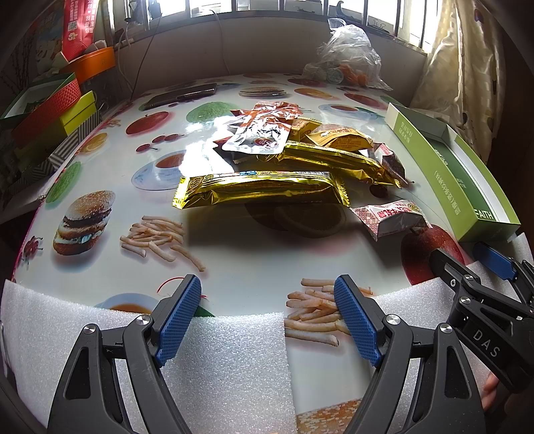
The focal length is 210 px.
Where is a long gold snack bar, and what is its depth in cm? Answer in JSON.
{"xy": [262, 186], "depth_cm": 14.2}
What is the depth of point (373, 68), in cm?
35.3
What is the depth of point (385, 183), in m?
0.16
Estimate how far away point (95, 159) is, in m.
0.22
